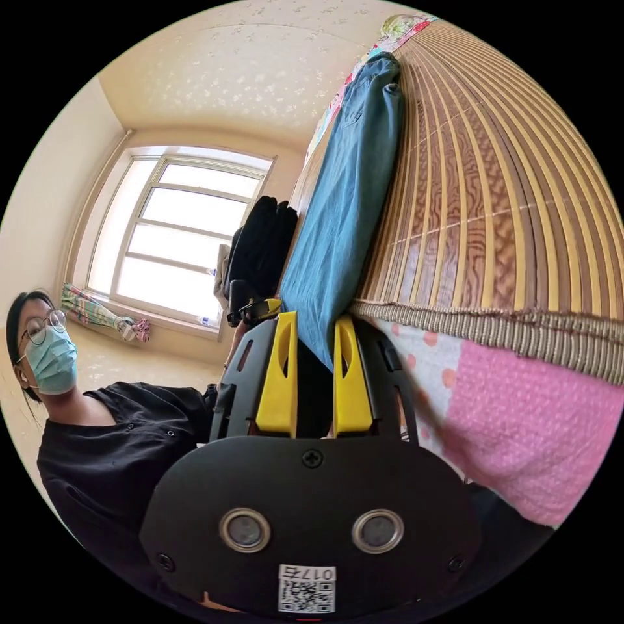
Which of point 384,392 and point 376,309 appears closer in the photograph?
point 384,392

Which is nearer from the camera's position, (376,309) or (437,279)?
(437,279)

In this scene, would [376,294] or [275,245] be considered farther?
[275,245]

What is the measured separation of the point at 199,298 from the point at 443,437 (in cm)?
205.4

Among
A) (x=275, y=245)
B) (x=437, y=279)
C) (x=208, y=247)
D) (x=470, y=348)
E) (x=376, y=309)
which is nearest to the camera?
(x=470, y=348)

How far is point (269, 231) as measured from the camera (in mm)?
584

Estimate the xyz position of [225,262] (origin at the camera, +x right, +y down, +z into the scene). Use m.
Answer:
(-0.403, -0.270, 0.785)

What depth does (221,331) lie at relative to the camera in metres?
1.69

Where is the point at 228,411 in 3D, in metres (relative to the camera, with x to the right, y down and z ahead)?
(-0.033, 0.037, 0.064)

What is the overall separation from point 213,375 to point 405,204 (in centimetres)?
185.4

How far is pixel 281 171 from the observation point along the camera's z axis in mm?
1556

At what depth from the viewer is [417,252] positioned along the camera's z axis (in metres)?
0.09

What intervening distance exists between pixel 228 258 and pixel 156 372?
1.25 meters

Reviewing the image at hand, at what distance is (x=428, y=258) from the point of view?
3.31 inches

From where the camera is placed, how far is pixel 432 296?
0.08 metres

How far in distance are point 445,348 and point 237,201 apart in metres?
2.28

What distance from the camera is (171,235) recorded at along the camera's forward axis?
152.6cm

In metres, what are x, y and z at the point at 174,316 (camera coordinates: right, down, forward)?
(-1.430, -0.032, 1.594)

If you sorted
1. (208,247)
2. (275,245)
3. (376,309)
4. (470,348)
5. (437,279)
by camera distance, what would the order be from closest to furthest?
(470,348)
(437,279)
(376,309)
(275,245)
(208,247)

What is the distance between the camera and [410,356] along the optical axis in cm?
9.1

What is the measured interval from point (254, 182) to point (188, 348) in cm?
197.6

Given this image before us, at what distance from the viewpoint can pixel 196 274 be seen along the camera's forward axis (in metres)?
1.66

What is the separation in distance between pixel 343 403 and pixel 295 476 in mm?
33
